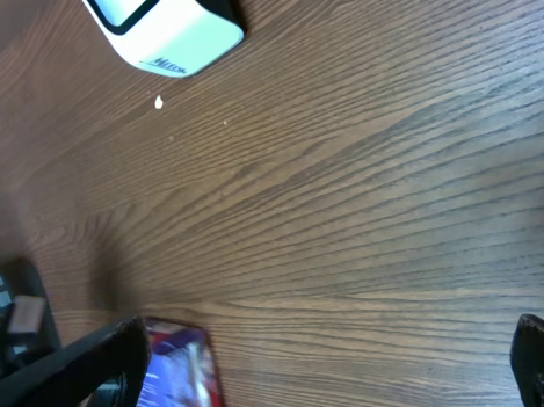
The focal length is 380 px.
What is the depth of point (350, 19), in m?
0.250
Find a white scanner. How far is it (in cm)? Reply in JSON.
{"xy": [171, 28], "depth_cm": 25.9}
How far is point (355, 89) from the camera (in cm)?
25.7
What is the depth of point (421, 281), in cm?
25.8
